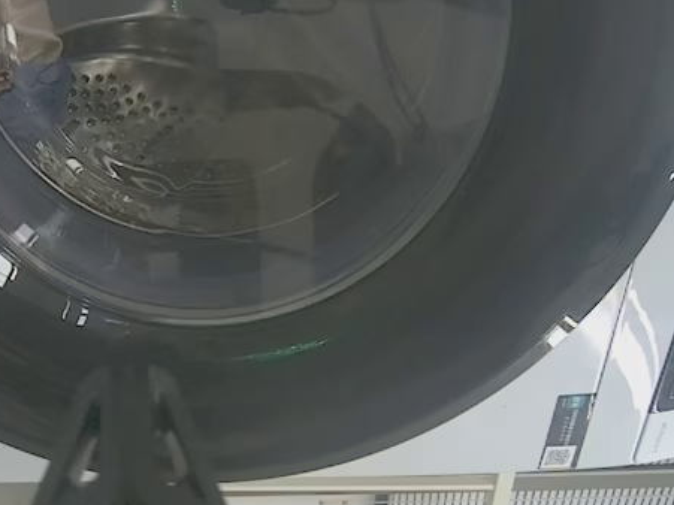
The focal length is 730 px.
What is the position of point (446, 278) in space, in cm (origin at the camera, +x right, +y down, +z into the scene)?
(5.7, 1.6, 42.2)

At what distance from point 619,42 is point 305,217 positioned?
169 millimetres

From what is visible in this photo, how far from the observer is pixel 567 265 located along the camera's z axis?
1.346 feet

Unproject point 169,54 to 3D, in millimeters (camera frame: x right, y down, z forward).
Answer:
(-88, -106, 390)

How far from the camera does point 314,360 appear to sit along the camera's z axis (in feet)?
1.39

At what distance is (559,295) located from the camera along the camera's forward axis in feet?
1.37

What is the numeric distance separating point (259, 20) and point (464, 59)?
4.12 inches

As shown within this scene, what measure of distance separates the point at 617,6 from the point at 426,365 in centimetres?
19.8

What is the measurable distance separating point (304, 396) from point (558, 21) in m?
0.23

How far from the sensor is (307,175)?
0.43m

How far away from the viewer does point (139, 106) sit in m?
0.40

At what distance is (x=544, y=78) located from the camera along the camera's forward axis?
1.261ft

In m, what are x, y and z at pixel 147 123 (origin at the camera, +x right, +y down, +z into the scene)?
(-0.105, -0.073, 0.406)

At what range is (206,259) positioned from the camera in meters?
0.43

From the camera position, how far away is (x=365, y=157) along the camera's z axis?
41.9 centimetres

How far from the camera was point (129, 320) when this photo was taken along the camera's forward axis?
411mm

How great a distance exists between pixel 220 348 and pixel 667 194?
235mm

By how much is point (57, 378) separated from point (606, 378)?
1.163 ft
